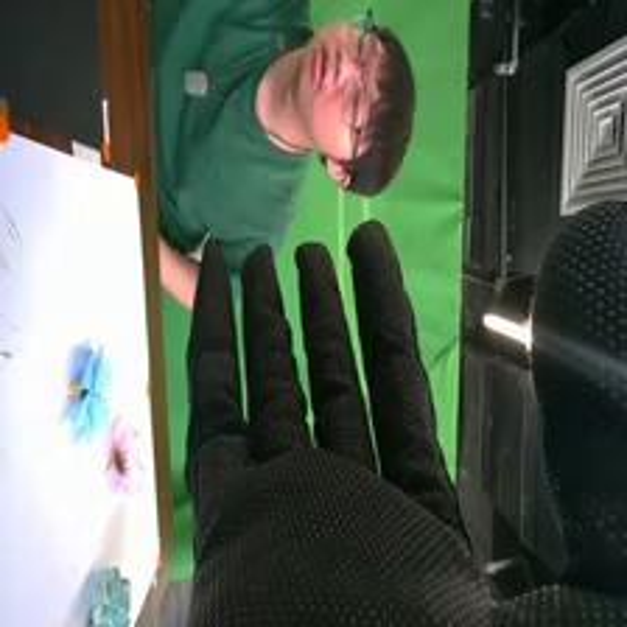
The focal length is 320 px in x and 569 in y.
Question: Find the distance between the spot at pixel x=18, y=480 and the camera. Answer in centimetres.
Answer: Approx. 21.5 centimetres.

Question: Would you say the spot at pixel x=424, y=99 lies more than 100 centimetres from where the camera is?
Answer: Yep.

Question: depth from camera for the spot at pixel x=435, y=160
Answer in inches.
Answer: Approx. 58.0 inches.

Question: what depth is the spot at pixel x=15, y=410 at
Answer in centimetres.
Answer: Approx. 21.4 centimetres.

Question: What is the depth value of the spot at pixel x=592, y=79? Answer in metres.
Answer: Approx. 1.731 metres.

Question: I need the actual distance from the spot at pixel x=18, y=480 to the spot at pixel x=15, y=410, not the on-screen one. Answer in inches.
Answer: Approx. 1.1 inches.

